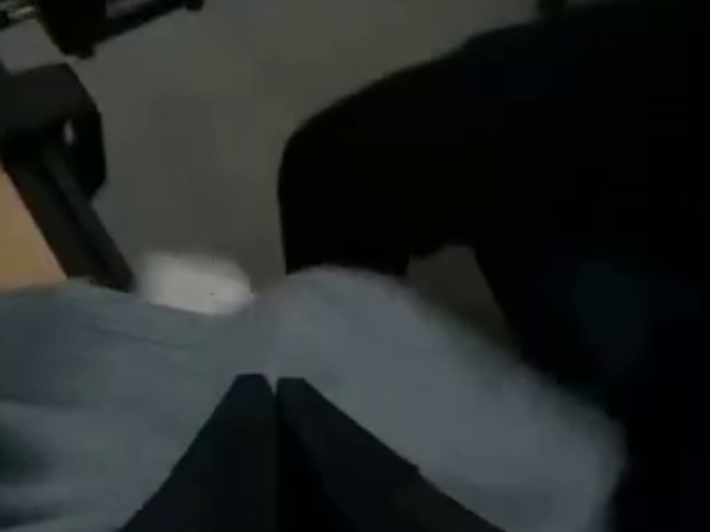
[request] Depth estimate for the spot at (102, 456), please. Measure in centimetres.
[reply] 22 cm
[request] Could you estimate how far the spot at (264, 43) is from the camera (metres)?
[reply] 1.36 m
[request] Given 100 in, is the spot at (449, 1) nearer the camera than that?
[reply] yes
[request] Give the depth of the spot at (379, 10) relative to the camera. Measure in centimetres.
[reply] 147 cm
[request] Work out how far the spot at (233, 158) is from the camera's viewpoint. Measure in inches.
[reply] 49 in
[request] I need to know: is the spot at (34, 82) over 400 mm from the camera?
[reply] no
